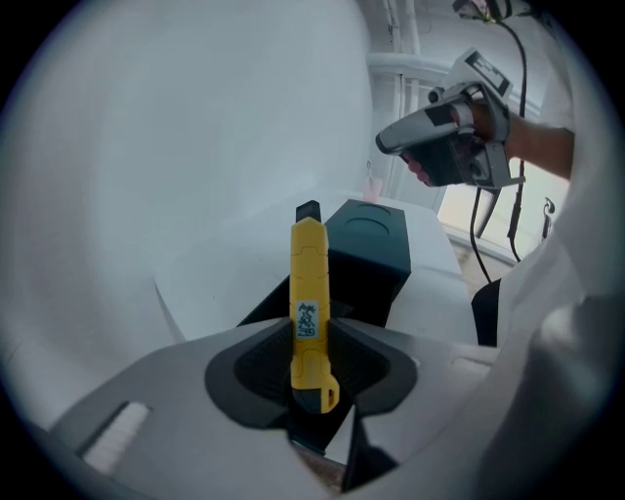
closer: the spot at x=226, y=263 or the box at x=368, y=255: box at x=368, y=255
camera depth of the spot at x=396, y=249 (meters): 0.215
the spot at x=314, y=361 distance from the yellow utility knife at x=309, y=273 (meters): 0.069
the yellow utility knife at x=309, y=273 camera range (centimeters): 10.6
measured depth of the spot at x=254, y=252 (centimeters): 31.2
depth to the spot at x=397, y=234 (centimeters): 25.0
